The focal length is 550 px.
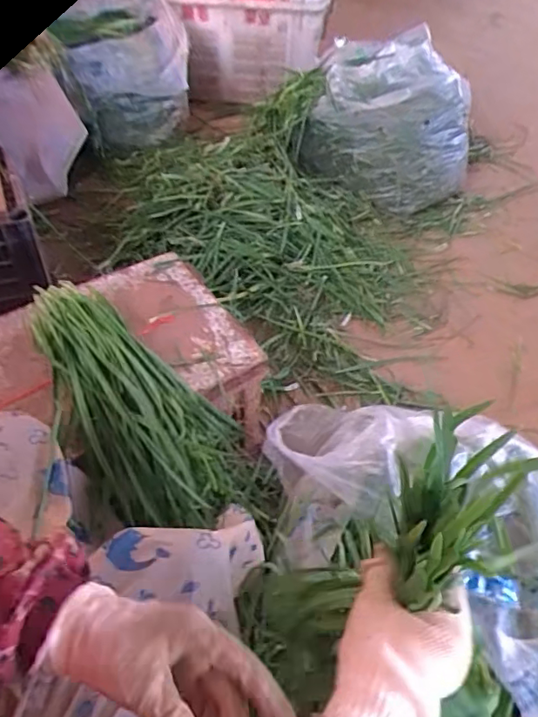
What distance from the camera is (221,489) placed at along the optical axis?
0.73m

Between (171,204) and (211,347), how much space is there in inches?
21.52

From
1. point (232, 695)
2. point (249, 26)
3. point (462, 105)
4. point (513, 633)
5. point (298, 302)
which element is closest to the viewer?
point (232, 695)

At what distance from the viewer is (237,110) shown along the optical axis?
5.716ft

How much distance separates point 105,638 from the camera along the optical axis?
0.33m

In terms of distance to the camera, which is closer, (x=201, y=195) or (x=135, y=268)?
(x=135, y=268)

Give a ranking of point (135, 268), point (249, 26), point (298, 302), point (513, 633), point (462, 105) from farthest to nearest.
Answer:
1. point (249, 26)
2. point (462, 105)
3. point (298, 302)
4. point (135, 268)
5. point (513, 633)

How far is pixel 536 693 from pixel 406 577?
0.38m

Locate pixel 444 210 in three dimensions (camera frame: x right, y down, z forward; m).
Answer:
(0.473, -0.400, 1.492)

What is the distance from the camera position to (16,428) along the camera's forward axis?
0.61 m

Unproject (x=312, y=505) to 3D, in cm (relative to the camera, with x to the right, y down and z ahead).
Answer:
(6.1, 20.3, 76.5)

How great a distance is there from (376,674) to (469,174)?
153.9 cm

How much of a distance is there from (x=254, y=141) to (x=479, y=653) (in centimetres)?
125.9

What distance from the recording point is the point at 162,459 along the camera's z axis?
71.0cm

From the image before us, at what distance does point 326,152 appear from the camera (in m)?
1.42

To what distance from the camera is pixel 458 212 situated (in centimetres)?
150.0

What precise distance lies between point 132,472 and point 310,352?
1.849 feet

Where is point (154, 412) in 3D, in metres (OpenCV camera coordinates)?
(-0.153, 0.071, 0.739)

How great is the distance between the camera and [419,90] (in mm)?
1340

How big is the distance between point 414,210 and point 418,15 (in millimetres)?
787

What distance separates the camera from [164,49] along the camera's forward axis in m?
1.39

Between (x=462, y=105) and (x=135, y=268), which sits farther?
(x=462, y=105)

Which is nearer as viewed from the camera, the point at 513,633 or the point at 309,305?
the point at 513,633
